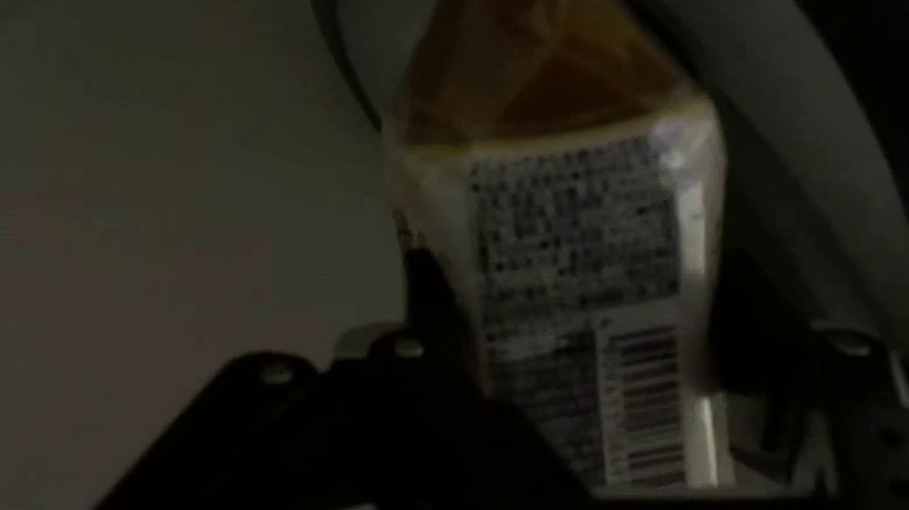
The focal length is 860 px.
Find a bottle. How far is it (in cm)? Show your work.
Position in the image: (553, 138)
Edge pixels: (386, 146), (721, 140)
Size in the image = sqrt((721 - 386)^2 + (146 - 140)^2) = 335 px
Actual size ≈ 5.8 cm
Distance from the camera = focal length * actual size / size in the image = 860 * 5.8 / 335 = 14.9 cm
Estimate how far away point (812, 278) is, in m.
0.19
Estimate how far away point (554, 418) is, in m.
0.15
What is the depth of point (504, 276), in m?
0.15
